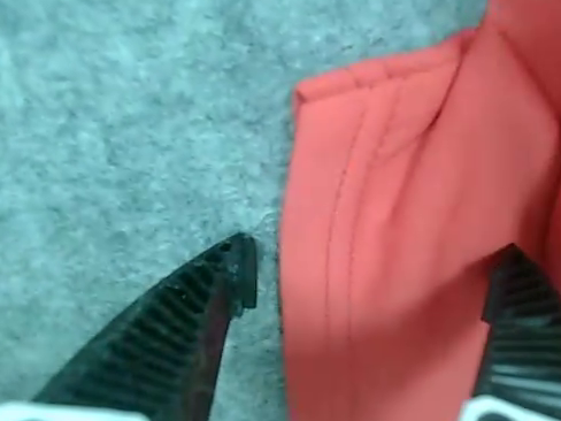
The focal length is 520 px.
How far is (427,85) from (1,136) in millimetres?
84

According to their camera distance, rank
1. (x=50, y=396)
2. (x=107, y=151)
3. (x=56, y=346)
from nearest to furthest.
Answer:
(x=50, y=396)
(x=107, y=151)
(x=56, y=346)

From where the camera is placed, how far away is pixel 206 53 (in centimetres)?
9.6

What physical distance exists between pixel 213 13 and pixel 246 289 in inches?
2.28

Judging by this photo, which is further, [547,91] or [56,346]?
[56,346]

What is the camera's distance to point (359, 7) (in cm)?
9.3

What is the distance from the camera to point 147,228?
0.116m

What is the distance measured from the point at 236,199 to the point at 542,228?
6.6cm

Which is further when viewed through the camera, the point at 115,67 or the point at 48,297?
the point at 48,297

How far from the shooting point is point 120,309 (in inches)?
5.00

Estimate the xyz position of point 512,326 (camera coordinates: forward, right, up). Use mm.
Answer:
(93, 41, -20)

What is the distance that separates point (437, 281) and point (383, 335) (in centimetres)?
1.9

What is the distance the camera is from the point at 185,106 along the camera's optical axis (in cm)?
10.1

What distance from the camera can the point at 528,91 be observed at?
0.323ft

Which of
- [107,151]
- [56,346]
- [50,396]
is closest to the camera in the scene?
[50,396]

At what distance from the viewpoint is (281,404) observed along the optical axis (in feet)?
0.483

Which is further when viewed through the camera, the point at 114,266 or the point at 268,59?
the point at 114,266

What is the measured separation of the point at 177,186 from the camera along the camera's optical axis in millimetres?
111

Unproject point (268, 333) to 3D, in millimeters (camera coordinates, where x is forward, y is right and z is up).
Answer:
(133, -3, -31)

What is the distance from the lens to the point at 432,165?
0.352ft

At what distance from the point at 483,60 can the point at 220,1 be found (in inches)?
1.97

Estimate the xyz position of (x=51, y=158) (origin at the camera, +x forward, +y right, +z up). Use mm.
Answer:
(106, -46, 11)

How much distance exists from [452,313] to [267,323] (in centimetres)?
4.4
